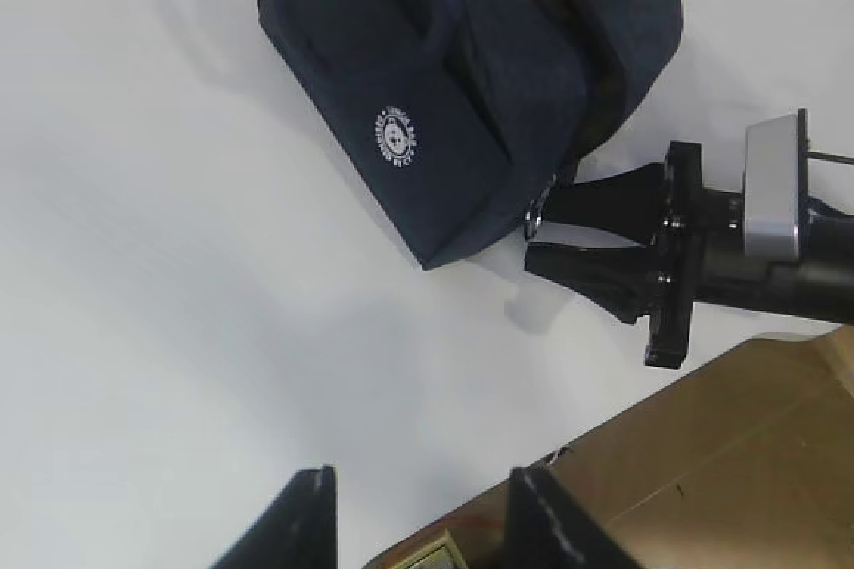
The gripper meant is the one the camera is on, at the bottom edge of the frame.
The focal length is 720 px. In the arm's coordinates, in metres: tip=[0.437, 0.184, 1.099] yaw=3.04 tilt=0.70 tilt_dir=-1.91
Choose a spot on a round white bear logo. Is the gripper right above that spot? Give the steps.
Round white bear logo: pixel (391, 143)
Going straight down, the gripper lands at: (304, 557)
Gap right in the image: about 0.034 m
Gap up in the image: about 0.233 m
Image right, in the arm's axes = (cos(yaw), sin(yaw)) = (cos(3.04), sin(3.04)) = (-0.995, 0.101)
Image up, in the arm's axes = (-sin(yaw), cos(yaw)) = (-0.101, -0.995)
Move = gap right * image right + gap up * image up = 0.034 * (-0.995, 0.101) + 0.233 * (-0.101, -0.995) = (-0.057, -0.228) m
New position = tip + move = (0.437, 0.184) + (-0.057, -0.228) = (0.380, -0.044) m
Length of the move = sqrt((-0.057)^2 + (-0.228)^2) = 0.235 m
Lined up (within 0.02 m)? 0.235 >= 0.02, so no
